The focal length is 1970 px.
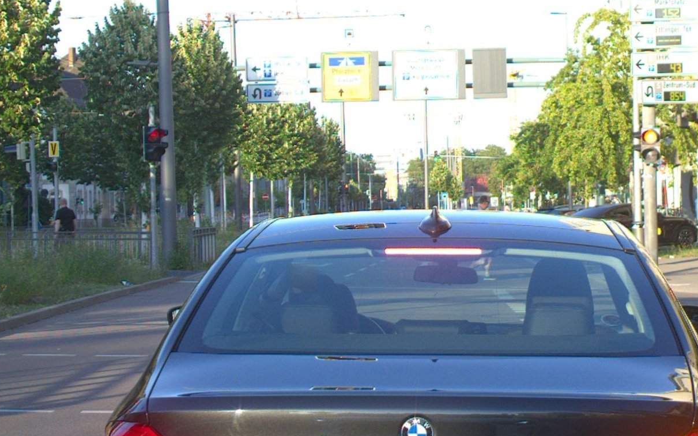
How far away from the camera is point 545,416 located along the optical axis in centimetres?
455

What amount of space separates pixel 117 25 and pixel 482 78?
83.2ft

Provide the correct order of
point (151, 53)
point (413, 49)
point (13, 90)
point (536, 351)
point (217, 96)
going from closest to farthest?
point (536, 351), point (13, 90), point (151, 53), point (217, 96), point (413, 49)

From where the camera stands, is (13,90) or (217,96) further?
(217,96)

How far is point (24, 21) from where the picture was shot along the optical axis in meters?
34.6

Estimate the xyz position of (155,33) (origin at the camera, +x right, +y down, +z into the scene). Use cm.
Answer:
(-510, -486, 5240)

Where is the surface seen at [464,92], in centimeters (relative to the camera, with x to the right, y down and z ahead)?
(437, -475, 7490)

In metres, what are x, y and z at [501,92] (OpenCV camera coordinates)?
(5.77, -4.75, 74.82)

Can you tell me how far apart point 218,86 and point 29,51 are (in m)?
28.2

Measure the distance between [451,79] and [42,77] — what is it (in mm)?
41494

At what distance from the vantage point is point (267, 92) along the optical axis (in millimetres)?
75406

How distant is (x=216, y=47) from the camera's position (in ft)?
205

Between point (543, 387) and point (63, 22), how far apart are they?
30973 millimetres

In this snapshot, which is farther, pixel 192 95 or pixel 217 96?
pixel 217 96

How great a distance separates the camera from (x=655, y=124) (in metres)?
45.4

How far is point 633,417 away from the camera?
460cm

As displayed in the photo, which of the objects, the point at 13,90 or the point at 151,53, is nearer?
the point at 13,90

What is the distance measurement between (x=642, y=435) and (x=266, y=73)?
2791 inches

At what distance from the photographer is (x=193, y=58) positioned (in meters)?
53.2

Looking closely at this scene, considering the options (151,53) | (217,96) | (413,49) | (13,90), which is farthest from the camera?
(413,49)

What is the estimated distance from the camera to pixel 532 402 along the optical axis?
4.53 m

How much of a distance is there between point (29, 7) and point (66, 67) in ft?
5.50

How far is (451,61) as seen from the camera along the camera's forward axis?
74896 millimetres
